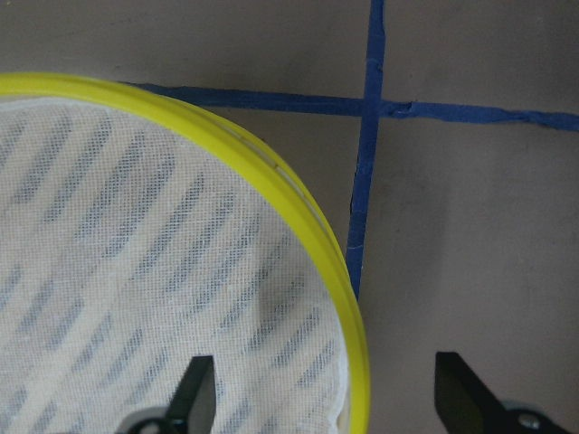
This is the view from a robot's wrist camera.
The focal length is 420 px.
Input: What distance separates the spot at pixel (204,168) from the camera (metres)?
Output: 0.164 m
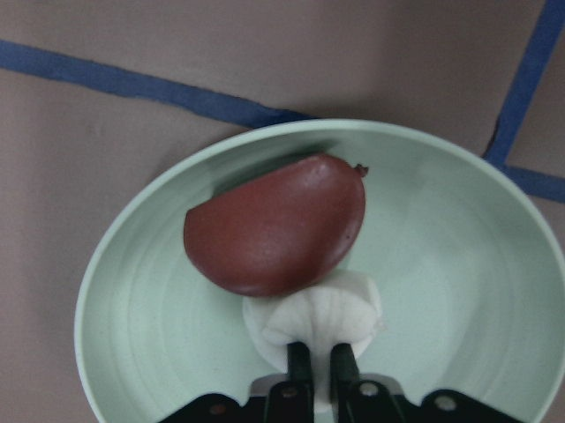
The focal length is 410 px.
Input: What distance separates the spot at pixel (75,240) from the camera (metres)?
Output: 0.176 m
